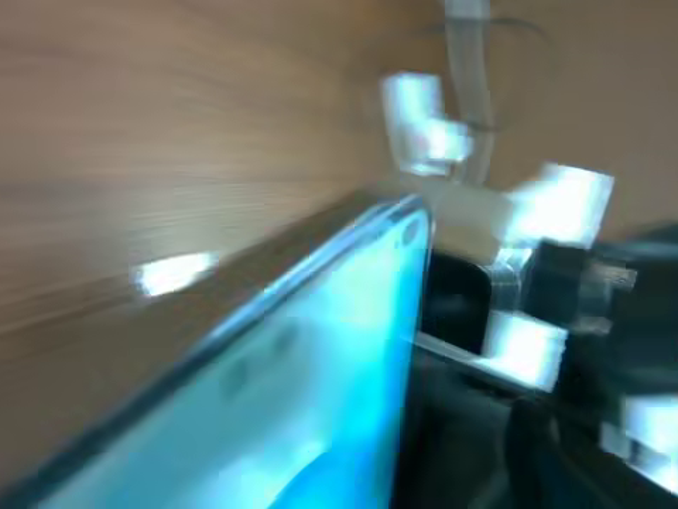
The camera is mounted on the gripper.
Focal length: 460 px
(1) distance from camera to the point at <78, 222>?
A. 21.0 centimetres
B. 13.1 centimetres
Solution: A
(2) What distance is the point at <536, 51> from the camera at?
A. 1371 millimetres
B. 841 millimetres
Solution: B
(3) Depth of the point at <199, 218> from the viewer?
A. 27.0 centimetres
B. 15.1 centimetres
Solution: A
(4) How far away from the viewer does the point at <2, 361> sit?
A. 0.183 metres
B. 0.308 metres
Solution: A
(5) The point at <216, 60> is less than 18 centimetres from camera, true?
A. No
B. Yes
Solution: A
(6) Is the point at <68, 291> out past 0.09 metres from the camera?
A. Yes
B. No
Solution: A
